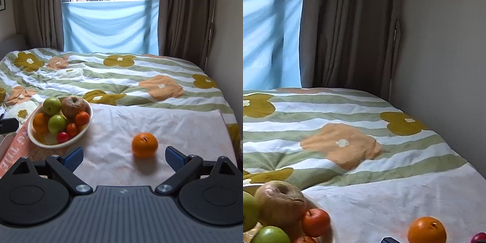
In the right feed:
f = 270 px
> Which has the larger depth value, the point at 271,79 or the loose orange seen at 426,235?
The point at 271,79.
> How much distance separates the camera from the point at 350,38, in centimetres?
155.9 centimetres.
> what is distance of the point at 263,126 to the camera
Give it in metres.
0.977 metres.
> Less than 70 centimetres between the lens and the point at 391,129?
Nope.
